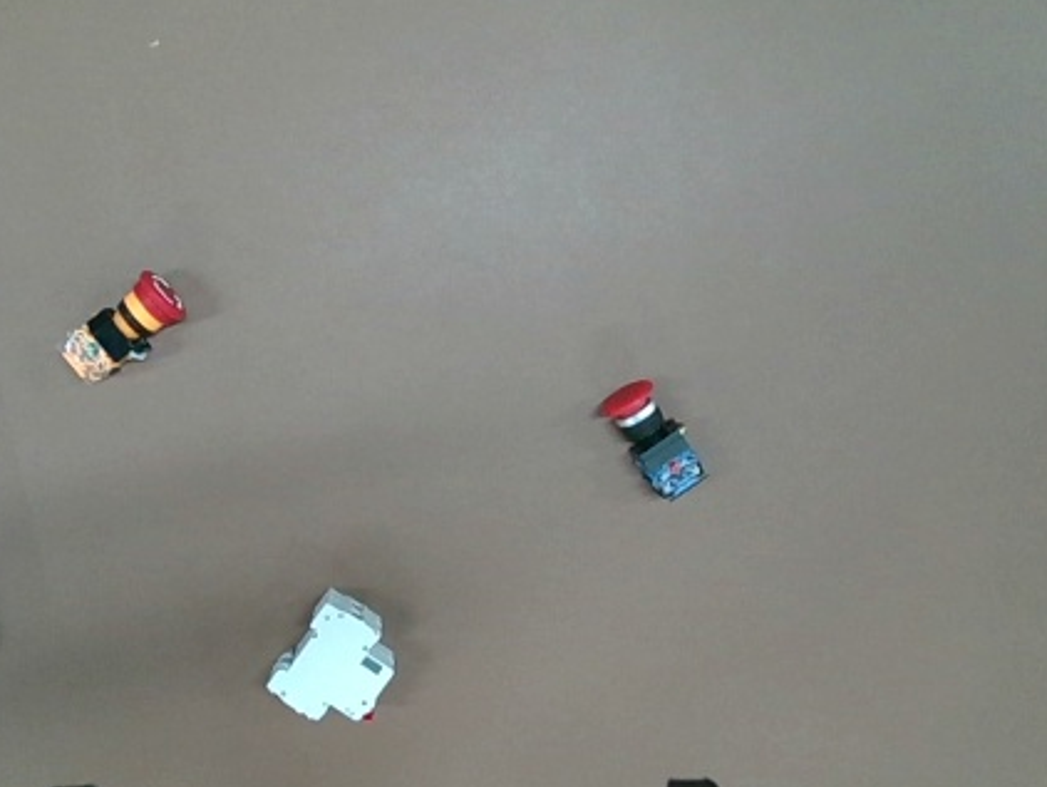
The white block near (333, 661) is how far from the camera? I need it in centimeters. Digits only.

64.5

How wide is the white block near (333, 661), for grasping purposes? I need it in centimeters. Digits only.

6.6

